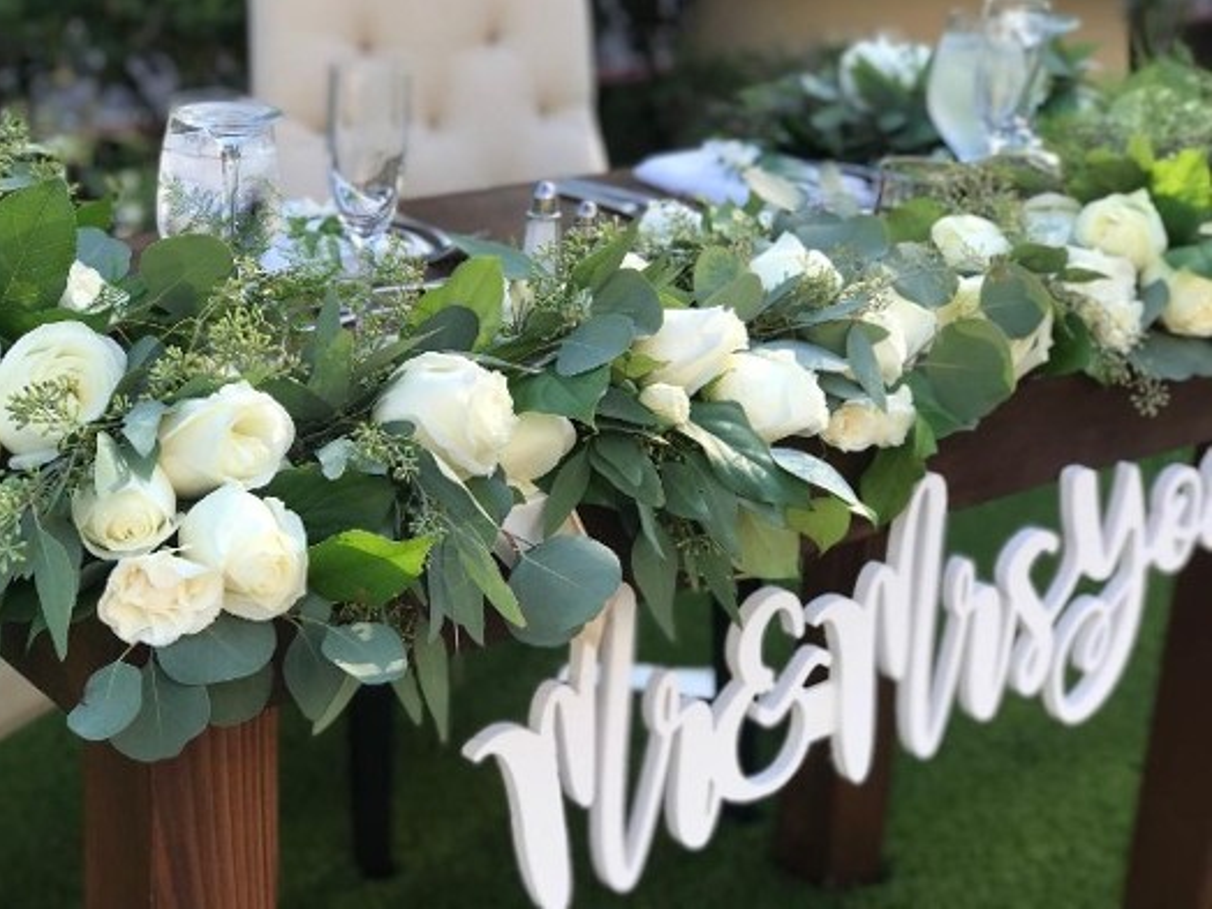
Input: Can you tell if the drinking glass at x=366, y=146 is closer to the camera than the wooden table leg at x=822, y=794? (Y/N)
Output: Y
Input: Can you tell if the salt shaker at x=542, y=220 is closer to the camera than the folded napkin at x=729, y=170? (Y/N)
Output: Y
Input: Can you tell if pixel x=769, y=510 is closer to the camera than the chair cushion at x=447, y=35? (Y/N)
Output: Y
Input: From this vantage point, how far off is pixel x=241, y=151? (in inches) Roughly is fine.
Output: Maybe 98 inches.
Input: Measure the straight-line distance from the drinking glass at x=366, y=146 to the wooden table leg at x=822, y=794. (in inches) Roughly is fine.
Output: They're about 43 inches apart.
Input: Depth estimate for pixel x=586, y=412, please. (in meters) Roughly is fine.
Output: Roughly 2.28 meters.
